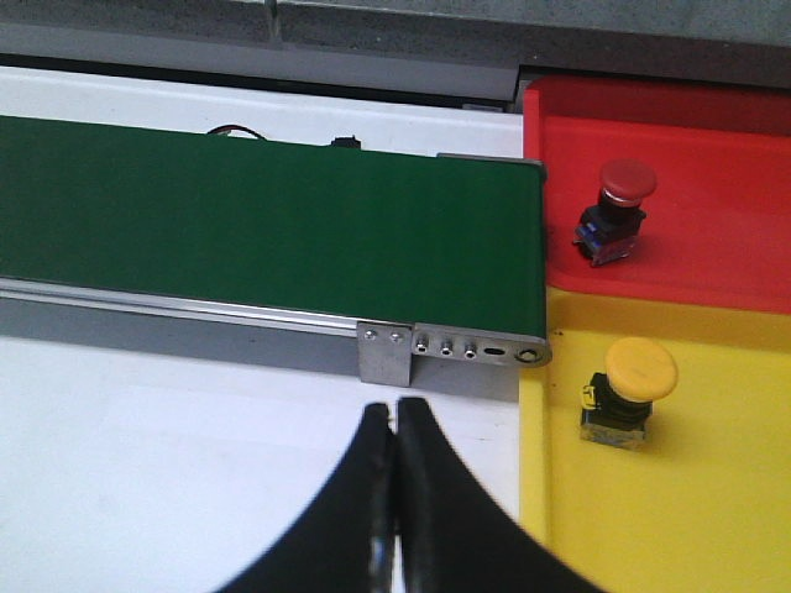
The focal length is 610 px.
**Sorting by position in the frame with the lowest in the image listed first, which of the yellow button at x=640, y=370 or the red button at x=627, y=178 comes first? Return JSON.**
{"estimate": "the yellow button"}

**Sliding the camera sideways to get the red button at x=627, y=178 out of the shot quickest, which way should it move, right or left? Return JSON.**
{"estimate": "left"}

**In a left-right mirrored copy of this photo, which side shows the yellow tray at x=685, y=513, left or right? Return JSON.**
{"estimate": "left"}

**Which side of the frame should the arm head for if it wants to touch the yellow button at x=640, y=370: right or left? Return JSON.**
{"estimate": "right"}

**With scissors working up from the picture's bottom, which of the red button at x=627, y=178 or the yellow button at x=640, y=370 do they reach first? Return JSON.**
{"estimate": "the yellow button"}

